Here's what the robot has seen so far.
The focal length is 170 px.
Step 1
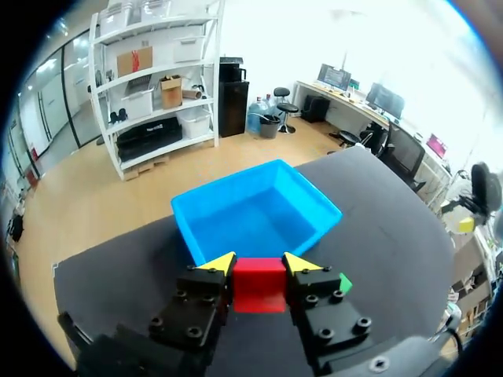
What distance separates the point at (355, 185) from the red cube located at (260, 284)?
0.44m
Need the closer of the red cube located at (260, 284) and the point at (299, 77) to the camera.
the red cube located at (260, 284)
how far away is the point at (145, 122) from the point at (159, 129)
0.27m
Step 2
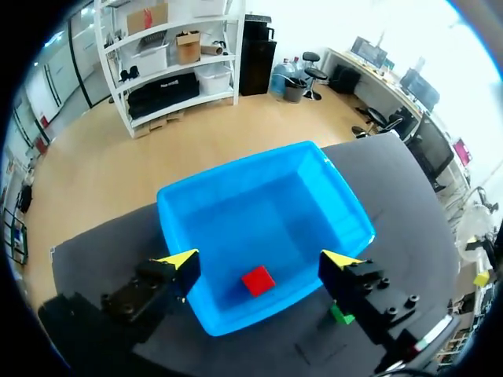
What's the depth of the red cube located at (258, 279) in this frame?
0.17m
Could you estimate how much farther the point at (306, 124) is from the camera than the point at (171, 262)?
1.42m
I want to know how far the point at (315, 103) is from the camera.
1.78m
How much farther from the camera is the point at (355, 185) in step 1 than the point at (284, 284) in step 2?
0.23m
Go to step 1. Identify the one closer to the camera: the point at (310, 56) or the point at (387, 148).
the point at (387, 148)
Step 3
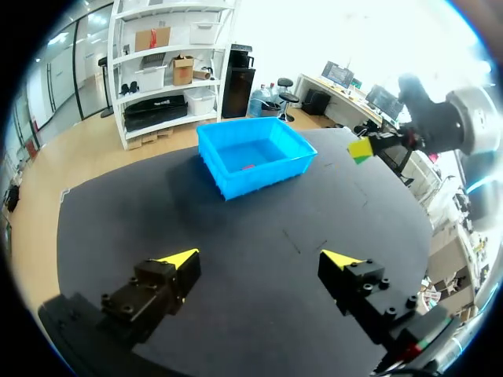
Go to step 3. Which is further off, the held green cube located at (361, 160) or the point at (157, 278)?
the held green cube located at (361, 160)
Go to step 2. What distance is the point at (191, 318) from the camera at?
0.16m
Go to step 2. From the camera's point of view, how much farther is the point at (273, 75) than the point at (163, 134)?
0.34m
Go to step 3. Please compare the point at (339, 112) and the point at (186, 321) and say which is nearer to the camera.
the point at (186, 321)
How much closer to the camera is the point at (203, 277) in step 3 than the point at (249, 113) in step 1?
1.73m
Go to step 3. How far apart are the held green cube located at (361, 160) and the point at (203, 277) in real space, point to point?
0.27m
